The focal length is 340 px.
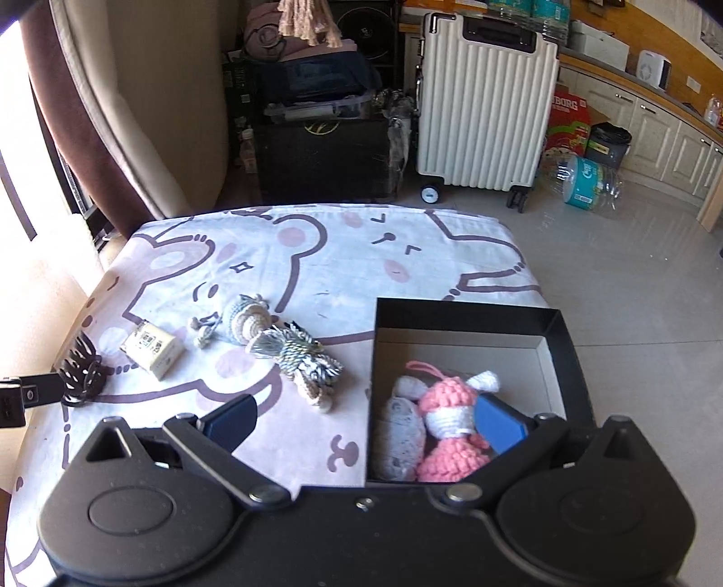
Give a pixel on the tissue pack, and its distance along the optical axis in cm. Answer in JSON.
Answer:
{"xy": [153, 348], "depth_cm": 33.0}

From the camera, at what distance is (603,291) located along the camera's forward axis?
0.685 meters

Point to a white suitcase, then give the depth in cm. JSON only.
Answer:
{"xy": [483, 109], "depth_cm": 69.6}

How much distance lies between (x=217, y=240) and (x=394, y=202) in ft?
1.769

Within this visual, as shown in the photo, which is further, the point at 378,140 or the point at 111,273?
the point at 378,140

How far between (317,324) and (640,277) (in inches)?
35.62

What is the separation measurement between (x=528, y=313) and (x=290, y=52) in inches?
33.05

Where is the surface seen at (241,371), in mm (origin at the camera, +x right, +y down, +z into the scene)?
(-139, 63, 344)

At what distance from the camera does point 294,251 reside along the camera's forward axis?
0.482 m

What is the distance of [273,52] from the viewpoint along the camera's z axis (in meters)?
0.642

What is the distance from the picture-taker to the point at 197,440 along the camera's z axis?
2.78 inches

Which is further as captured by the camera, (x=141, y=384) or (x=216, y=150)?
(x=216, y=150)

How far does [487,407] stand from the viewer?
0.367ft

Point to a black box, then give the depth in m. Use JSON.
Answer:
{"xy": [470, 316], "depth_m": 0.334}

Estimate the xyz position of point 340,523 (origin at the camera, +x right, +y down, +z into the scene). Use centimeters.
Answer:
(-0.5, 3.4, 4.7)

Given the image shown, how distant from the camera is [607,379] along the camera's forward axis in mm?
527

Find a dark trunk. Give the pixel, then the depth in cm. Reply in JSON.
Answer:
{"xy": [325, 154], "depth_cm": 76.0}

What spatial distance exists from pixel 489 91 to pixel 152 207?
0.799m

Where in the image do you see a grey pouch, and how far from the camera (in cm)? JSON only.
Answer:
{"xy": [400, 438], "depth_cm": 25.5}

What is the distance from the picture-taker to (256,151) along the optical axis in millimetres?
757

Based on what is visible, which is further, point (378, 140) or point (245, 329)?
point (378, 140)

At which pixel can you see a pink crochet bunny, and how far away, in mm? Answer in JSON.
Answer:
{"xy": [447, 425], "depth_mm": 263}

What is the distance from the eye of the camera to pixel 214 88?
0.700 m
